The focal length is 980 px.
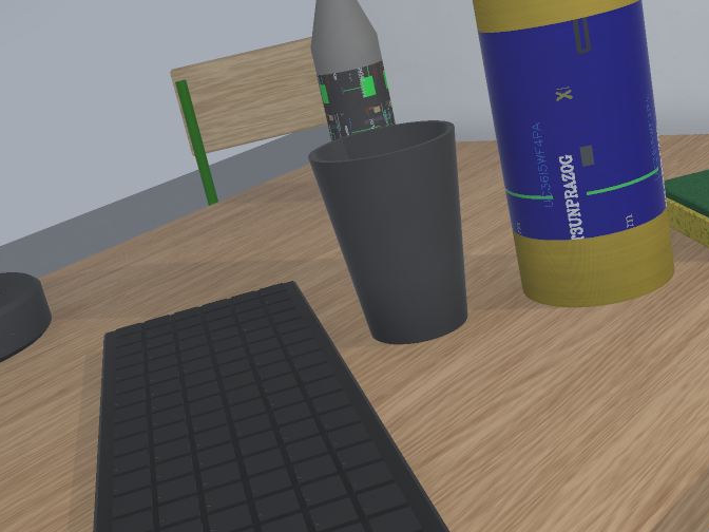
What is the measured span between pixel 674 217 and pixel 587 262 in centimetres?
12.0

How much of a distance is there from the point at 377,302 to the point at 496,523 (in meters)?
0.195

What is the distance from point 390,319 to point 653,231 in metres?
0.151

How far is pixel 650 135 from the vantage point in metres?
0.525

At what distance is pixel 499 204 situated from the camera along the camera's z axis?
77.1 cm

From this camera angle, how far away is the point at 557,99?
505 mm

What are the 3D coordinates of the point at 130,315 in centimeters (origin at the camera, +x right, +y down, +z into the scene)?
(-16.2, 3.5, 70.7)

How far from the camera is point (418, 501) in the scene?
36.6 cm

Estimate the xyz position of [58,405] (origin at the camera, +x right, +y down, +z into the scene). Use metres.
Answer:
(-0.173, 0.082, 0.571)

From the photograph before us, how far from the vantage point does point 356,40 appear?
837 mm

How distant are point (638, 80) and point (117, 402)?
32.1 cm

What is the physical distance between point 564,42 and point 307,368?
21.1 centimetres

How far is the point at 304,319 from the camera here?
0.579m

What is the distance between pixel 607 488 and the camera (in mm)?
373

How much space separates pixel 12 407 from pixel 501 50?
352 millimetres

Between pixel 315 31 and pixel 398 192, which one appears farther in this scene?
pixel 315 31

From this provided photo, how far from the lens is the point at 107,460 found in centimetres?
45.6

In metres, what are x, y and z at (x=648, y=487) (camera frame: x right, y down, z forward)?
(0.110, 0.083, 0.368)

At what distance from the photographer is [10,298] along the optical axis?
0.686 meters
